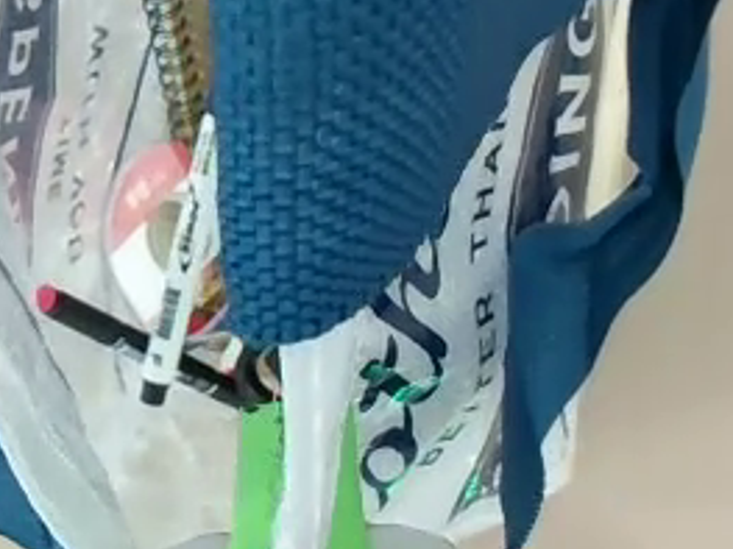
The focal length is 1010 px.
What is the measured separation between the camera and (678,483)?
38.1 cm

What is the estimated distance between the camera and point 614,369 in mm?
368

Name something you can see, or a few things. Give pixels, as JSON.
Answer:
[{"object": "navy handle", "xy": [425, 29]}]

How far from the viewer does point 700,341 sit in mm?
359

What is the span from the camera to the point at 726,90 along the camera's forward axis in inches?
12.65

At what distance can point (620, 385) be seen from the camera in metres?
0.371

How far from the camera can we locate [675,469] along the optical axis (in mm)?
379
